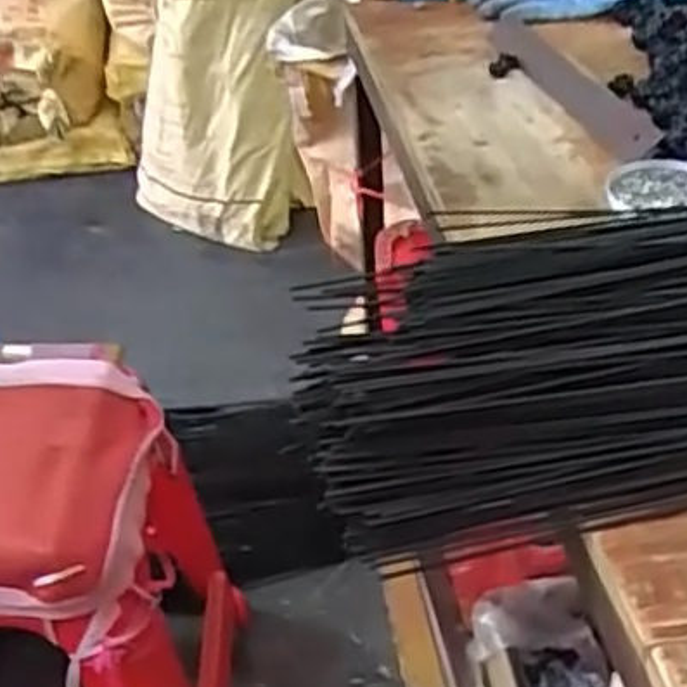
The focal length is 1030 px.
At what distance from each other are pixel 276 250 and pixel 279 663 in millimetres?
980

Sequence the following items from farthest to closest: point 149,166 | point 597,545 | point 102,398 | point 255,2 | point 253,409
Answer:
point 149,166 → point 255,2 → point 253,409 → point 102,398 → point 597,545

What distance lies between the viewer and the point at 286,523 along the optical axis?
1423mm

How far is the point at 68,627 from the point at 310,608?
1.668 ft

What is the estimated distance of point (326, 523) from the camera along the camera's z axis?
4.646 ft

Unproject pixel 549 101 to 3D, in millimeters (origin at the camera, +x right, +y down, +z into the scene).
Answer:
(185, -217, 930)

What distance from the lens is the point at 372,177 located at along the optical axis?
125.7 centimetres

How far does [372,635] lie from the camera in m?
1.36

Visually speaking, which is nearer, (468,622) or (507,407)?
(507,407)

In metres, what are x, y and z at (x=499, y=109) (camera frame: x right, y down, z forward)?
(0.136, -0.203, 0.904)

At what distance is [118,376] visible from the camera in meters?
1.06

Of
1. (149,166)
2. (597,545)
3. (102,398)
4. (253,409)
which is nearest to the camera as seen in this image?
(597,545)

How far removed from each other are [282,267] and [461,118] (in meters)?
1.15

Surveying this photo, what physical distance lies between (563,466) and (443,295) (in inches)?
5.08

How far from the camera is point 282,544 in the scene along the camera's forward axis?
141.3cm

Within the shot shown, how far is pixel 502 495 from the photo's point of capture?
52.2cm

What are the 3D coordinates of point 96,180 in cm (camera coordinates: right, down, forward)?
(-55.3, -36.2, 233.4)

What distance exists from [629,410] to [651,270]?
0.328 feet

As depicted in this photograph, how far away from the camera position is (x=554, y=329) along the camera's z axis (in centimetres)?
56.8

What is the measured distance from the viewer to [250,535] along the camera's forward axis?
1.41 meters

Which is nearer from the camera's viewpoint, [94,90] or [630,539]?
[630,539]

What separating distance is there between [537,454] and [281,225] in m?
1.65

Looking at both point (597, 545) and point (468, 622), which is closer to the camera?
point (597, 545)
